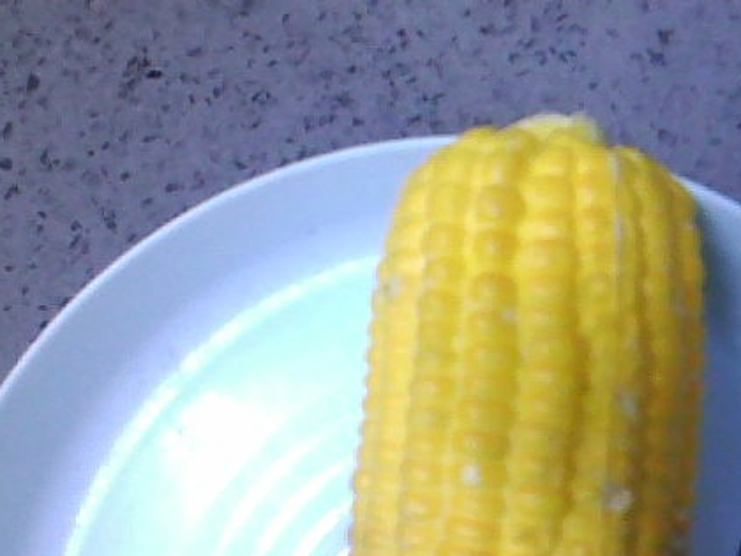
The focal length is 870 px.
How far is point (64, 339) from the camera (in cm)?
15.2
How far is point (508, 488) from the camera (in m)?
0.11
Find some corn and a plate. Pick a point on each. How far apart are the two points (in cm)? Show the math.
Corn: at (528, 459), depth ≈ 11.1 cm
Plate: at (159, 459), depth ≈ 16.6 cm
Offset across the image ≈ 6.8 cm
Depth offset = 16.6 - 11.1 = 5.5 cm
Total distance = √(offset across the image² + depth offset²) = √(6.8² + 5.5²) = 8.7 cm
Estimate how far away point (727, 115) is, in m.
0.17
